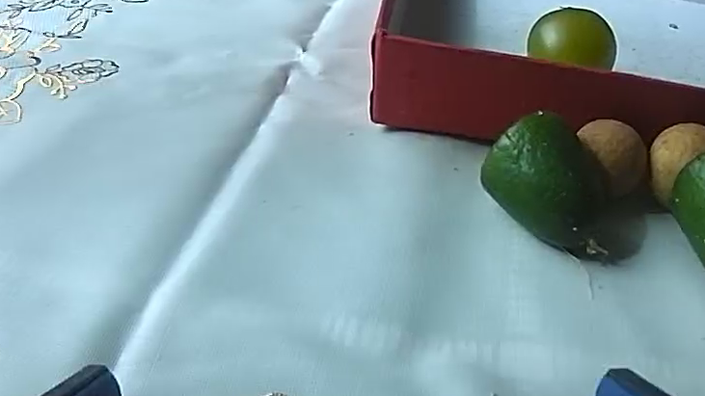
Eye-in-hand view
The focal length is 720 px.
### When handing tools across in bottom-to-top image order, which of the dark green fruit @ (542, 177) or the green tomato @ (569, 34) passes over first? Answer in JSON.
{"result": "the dark green fruit"}

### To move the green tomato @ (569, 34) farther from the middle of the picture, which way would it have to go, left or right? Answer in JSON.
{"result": "right"}

